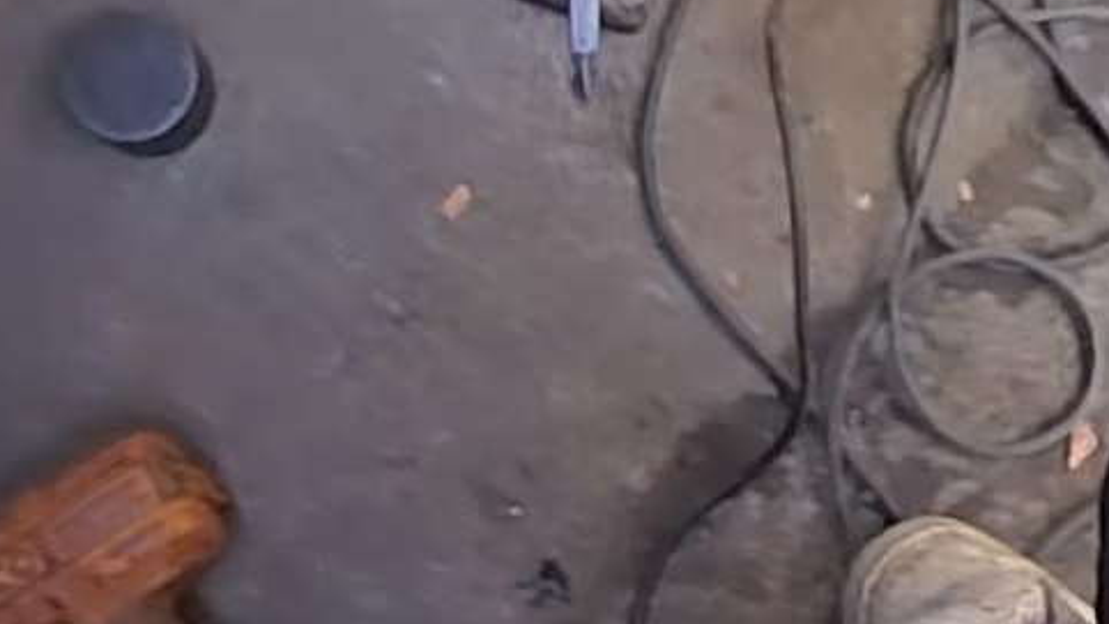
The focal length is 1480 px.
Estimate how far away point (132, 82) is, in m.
0.641
